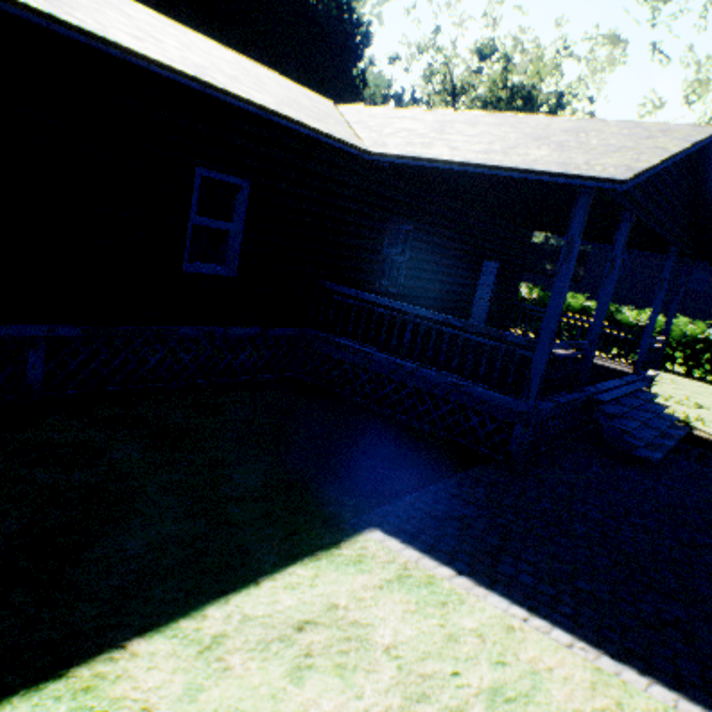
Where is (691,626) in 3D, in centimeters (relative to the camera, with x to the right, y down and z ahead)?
(334, 269, 538)

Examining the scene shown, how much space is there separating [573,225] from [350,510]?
520 cm

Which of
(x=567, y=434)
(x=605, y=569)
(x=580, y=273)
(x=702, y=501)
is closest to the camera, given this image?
(x=605, y=569)

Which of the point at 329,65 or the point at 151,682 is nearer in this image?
the point at 151,682

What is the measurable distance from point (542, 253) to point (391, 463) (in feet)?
132

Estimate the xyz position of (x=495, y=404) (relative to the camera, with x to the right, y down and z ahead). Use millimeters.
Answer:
(2308, 781, 9176)

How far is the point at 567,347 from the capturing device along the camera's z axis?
9.41 m

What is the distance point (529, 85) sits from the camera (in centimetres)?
5318

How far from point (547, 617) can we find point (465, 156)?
6.80 metres

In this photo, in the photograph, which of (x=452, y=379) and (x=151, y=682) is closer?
(x=151, y=682)

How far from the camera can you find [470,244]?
15929mm

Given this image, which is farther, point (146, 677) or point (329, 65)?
point (329, 65)

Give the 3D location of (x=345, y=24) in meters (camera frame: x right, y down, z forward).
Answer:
(-0.56, -22.69, 39.88)

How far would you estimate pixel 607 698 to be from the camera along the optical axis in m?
4.24

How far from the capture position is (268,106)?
8024 millimetres

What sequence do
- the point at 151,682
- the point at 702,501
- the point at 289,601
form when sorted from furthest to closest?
the point at 702,501, the point at 289,601, the point at 151,682

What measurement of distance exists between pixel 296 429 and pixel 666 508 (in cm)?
585

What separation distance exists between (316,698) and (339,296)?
26.7 feet

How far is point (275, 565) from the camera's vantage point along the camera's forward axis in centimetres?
528

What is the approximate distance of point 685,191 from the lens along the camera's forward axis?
42.2 feet

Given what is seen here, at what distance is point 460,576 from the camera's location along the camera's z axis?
220 inches

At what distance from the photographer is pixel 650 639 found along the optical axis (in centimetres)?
507

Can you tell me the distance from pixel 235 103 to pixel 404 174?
498 centimetres
